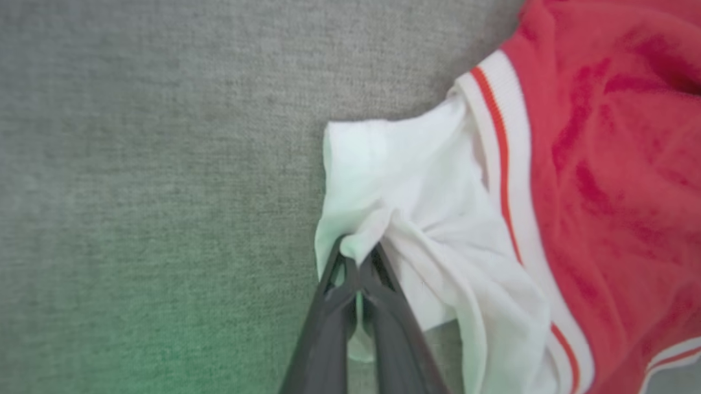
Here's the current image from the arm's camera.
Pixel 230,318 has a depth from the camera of 8.9 centimeters.
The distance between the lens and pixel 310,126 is 9.6 centimeters.
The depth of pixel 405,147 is 9.9 centimeters.
